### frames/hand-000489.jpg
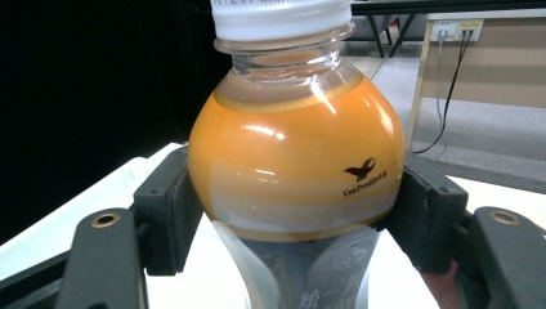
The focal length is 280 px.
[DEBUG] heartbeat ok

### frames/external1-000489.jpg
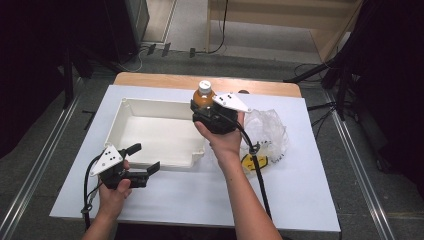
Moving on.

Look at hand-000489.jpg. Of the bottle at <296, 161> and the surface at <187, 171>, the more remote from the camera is the surface at <187, 171>.
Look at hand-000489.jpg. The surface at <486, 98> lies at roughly 119.9 cm from the camera.
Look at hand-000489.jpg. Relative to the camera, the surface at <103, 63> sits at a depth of 104.4 cm.
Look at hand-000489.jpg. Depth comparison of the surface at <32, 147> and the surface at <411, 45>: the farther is the surface at <411, 45>.
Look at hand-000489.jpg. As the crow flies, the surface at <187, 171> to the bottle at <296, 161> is 3.9 cm.
